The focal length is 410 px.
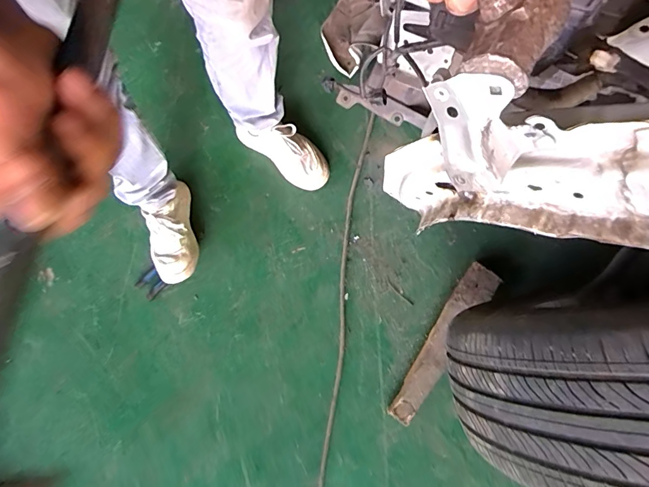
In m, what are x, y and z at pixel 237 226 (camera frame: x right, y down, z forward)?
(-0.211, -0.042, 0.999)

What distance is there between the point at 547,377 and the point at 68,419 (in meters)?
0.91

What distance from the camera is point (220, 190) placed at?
1.02 metres

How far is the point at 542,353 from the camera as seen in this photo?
17.33 inches

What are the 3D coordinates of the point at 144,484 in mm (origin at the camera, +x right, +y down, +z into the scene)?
(-370, 497, 846)

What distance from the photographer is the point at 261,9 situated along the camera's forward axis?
61.6 centimetres

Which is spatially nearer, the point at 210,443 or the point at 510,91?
the point at 510,91

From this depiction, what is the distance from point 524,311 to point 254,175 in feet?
2.35

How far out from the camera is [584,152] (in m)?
0.28

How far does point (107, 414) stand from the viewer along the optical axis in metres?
0.89

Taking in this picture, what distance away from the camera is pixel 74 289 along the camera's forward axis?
940 millimetres

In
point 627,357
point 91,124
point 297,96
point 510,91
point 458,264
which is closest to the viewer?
point 91,124

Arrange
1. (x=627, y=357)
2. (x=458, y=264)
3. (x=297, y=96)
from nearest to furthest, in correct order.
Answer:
(x=627, y=357) → (x=458, y=264) → (x=297, y=96)

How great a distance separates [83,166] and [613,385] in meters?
0.46

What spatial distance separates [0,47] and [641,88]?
1.464 ft

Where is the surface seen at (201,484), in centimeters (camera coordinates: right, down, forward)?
(-25.4, 49.6, 84.6)

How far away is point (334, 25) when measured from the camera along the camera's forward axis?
2.635 feet

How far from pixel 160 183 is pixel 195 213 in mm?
145

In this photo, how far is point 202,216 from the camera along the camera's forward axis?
1011 mm

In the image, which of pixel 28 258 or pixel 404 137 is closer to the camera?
pixel 28 258

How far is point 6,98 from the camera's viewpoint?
0.20 metres

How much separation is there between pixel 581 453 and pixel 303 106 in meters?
0.92

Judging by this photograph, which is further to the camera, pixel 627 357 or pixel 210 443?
pixel 210 443
